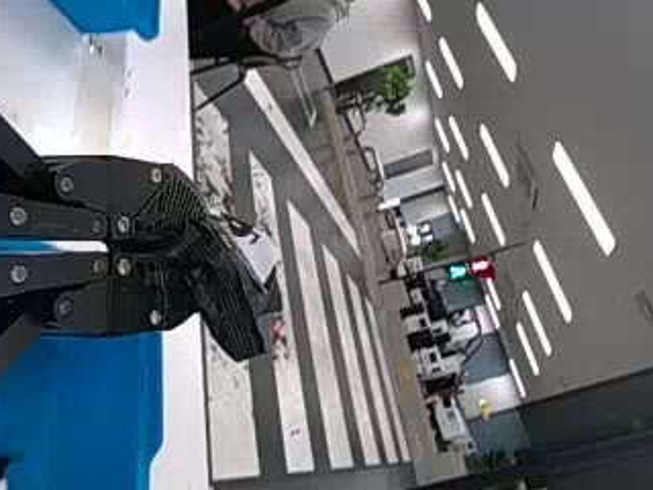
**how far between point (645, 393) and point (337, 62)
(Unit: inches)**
roughly 352.4 in

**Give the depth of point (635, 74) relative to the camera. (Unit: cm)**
287.2 cm, roughly.

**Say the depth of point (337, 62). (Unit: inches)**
Roughly 360.2 in from the viewpoint.

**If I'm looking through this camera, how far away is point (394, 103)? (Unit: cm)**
I'd say 917.9 cm.

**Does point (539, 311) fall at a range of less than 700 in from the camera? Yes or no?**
yes

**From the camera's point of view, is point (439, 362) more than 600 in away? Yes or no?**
no

